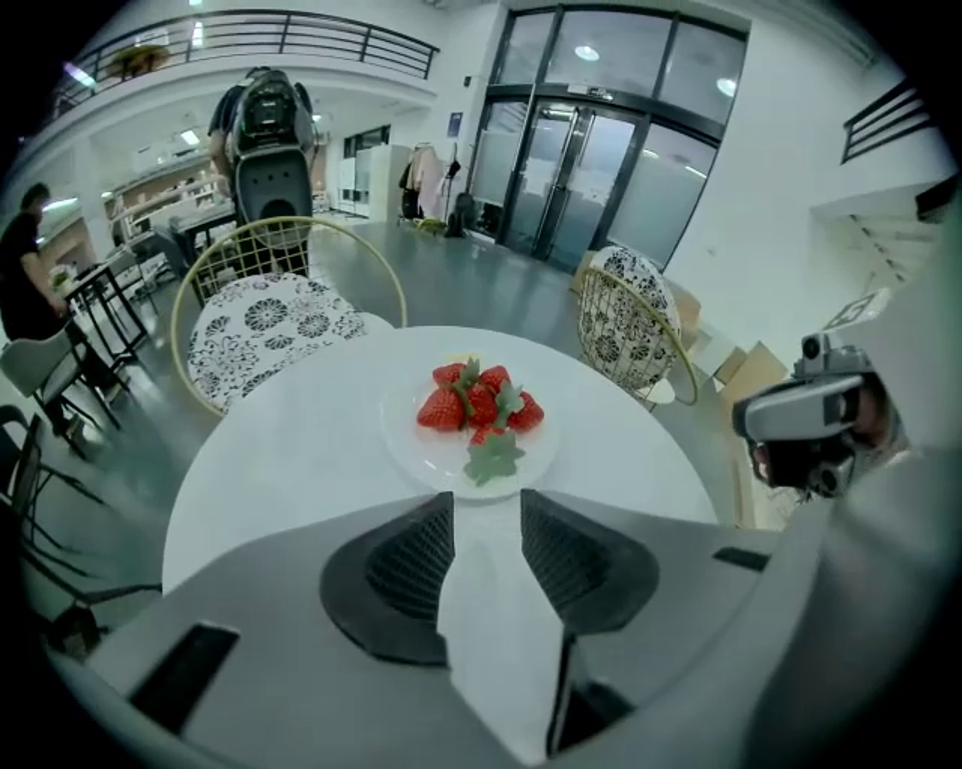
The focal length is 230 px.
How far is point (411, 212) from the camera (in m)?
3.199
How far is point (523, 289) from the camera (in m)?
2.418
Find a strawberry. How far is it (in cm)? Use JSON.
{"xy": [483, 412], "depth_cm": 17.7}
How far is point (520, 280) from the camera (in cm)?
257.5
